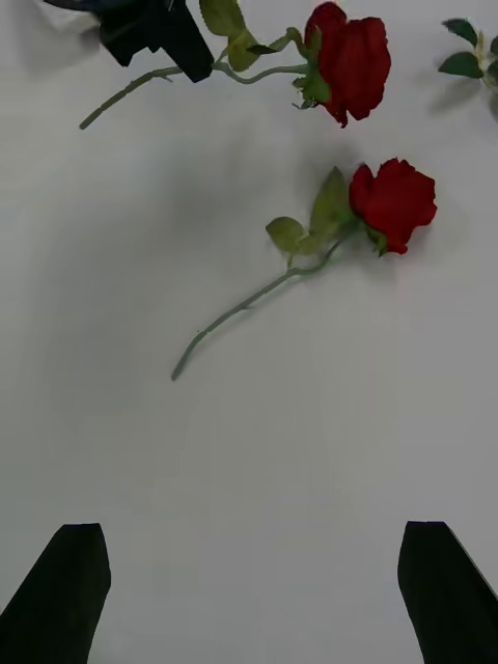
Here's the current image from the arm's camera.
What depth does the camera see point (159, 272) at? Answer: about 18.1 in
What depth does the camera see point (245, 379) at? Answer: about 15.9 in
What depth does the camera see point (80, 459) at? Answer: about 16.8 in
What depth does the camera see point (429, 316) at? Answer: about 14.7 in
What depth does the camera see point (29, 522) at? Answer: about 16.7 in
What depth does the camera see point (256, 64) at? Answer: about 19.8 in
